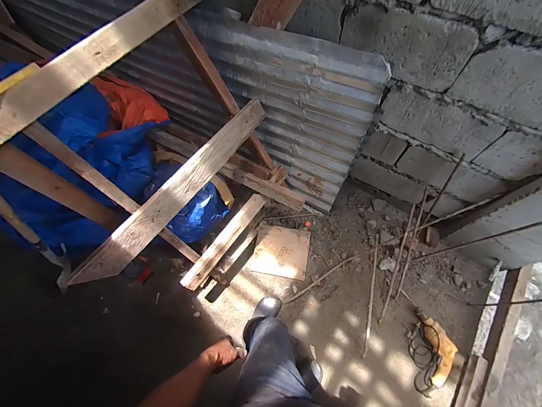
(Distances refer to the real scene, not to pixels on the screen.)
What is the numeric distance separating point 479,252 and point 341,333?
2.522 ft

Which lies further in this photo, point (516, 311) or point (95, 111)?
point (95, 111)

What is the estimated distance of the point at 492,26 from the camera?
2.094ft

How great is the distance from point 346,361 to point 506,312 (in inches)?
29.54

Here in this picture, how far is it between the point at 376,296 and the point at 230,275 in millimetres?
779

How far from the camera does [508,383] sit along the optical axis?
4.424ft

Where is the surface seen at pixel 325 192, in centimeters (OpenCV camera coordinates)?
(29.4, -6.0, 131.8)

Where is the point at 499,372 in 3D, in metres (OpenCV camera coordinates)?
(0.932, 0.687, 0.984)

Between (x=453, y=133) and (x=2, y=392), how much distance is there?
2.169m

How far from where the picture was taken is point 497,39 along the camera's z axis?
0.652m

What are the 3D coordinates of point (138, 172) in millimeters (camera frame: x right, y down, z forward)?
(-687, -161, 1249)

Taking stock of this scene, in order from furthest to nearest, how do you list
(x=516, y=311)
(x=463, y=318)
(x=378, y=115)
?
(x=463, y=318)
(x=516, y=311)
(x=378, y=115)

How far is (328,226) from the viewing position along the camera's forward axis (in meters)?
1.408

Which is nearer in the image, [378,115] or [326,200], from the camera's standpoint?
[378,115]

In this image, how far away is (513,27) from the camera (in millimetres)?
616

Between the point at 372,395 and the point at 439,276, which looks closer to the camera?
the point at 372,395

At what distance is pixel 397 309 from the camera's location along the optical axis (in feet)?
3.999

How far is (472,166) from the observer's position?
37.23 inches

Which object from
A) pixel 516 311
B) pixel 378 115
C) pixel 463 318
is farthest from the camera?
pixel 463 318

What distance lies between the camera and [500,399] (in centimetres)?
133.1

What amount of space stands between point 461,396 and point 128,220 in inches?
59.56

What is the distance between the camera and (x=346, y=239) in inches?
54.16

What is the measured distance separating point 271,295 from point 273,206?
1.662ft
